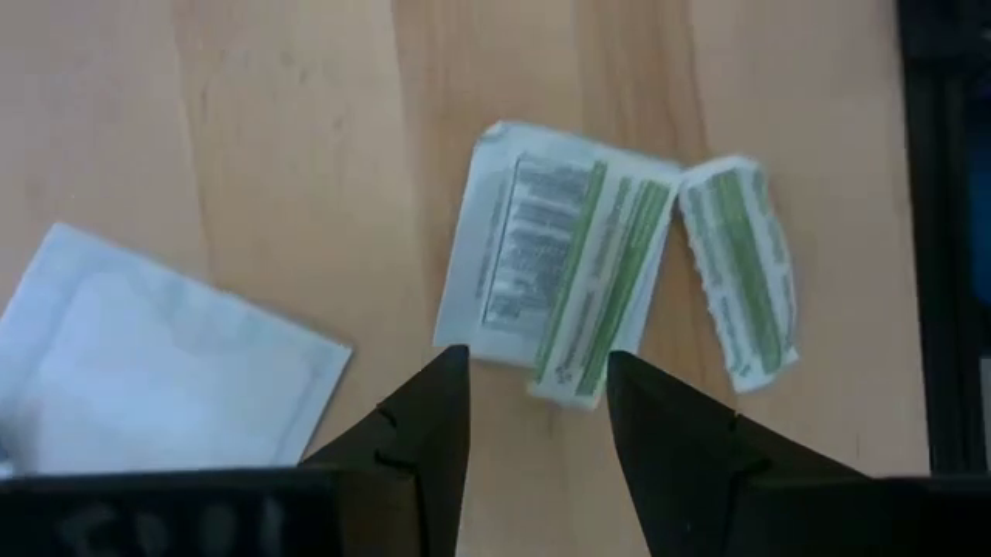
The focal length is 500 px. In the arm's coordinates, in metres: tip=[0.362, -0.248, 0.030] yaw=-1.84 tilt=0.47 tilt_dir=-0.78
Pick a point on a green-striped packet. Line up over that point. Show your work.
Green-striped packet: pixel (598, 285)
Where the gripper would land: (529, 364)
Offset right in the picture ≈ 0.017 m
Offset up in the picture ≈ 0.019 m
Picture right, in the arm's axes = (cos(yaw), sin(yaw)) = (cos(-1.84), sin(-1.84)) = (-0.266, -0.964)
Picture up, in the arm's axes = (-sin(yaw), cos(yaw)) = (0.964, -0.266)
Move = offset right × picture right + offset up × picture up = 0.017 × (-0.266, -0.964) + 0.019 × (0.964, -0.266) = (0.014, -0.021) m
Target = tip + move = (0.362, -0.248) + (0.014, -0.021) = (0.376, -0.269) m
Distance to move = √(0.014² + (-0.021)²) = 0.025 m
Lined up already (within 0.02 m)? 0.025 ≥ 0.02, so no
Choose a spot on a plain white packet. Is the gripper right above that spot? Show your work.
Plain white packet: pixel (155, 364)
Where the gripper would land: (529, 364)
Offset right in the picture ≈ -0.082 m
Offset up in the picture ≈ 0.001 m
Picture right, in the arm's axes = (cos(yaw), sin(yaw)) = (cos(-1.84), sin(-1.84)) = (-0.266, -0.964)
Picture up, in the arm's axes = (-sin(yaw), cos(yaw)) = (0.964, -0.266)
Move = offset right × picture right + offset up × picture up = -0.082 × (-0.266, -0.964) + 0.001 × (0.964, -0.266) = (0.023, 0.079) m
Target = tip + move = (0.362, -0.248) + (0.023, 0.079) = (0.385, -0.169) m
Distance to move = √(0.023² + 0.079²) = 0.082 m
Lined up (within 0.02 m)? 0.082 ≥ 0.02, so no
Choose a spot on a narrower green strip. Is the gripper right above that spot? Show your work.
Narrower green strip: pixel (740, 271)
Where the gripper would land: (529, 364)
Offset right in the picture ≈ 0.056 m
Offset up in the picture ≈ 0.023 m
Picture right, in the arm's axes = (cos(yaw), sin(yaw)) = (cos(-1.84), sin(-1.84)) = (-0.266, -0.964)
Picture up, in the arm's axes = (-sin(yaw), cos(yaw)) = (0.964, -0.266)
Move = offset right × picture right + offset up × picture up = 0.056 × (-0.266, -0.964) + 0.023 × (0.964, -0.266) = (0.007, -0.060) m
Target = tip + move = (0.362, -0.248) + (0.007, -0.060) = (0.369, -0.308) m
Distance to move = √(0.007² + (-0.060)²) = 0.060 m
Lined up (within 0.02 m)? 0.060 ≥ 0.02, so no
